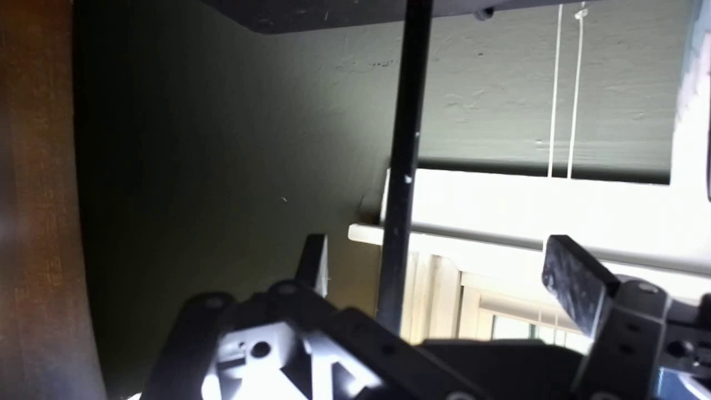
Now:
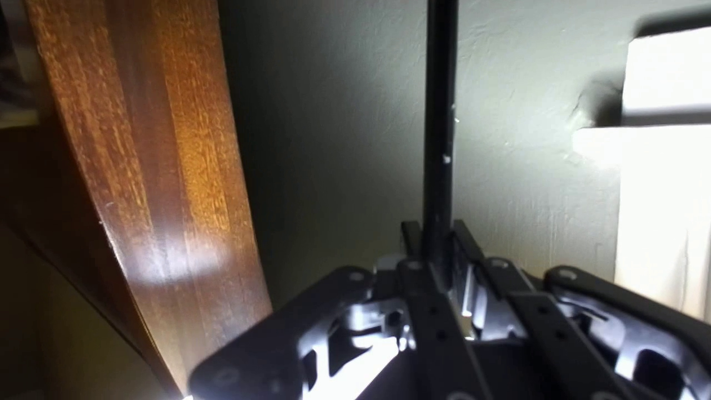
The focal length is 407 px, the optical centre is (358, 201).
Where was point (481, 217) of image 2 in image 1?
hidden
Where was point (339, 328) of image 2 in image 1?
on the gripper
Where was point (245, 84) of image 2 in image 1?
[114, 135]
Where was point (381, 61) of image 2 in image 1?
[233, 142]
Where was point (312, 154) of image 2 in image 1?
[171, 209]
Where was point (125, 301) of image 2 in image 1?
out of view
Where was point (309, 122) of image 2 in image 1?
[170, 180]
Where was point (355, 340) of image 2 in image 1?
moved
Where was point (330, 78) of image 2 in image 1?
[191, 147]
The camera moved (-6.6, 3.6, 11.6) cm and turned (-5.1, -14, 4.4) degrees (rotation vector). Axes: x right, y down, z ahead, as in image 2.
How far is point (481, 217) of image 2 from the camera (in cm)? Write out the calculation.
Same point in image 1: hidden, so can't triangulate
Depth ≈ 41.5 cm
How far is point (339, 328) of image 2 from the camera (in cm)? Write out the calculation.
Same point in image 1: it moves with the camera, so can't triangulate
Depth ≈ 11.9 cm
